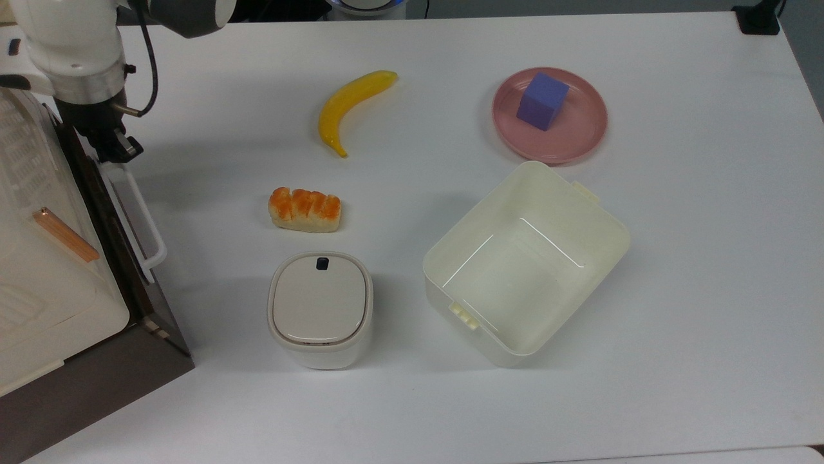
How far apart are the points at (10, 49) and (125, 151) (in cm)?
16.0
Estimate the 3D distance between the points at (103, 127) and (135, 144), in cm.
4.8
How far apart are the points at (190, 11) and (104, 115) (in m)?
0.18
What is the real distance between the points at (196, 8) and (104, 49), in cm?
10.0
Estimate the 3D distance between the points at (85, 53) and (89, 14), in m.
0.05
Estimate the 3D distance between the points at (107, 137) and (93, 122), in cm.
4.3
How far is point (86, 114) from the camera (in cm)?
63.7
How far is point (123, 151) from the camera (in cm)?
70.2
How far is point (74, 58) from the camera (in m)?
0.56
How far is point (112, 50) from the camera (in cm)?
58.1
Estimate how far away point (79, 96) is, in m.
0.60
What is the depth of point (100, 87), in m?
0.60
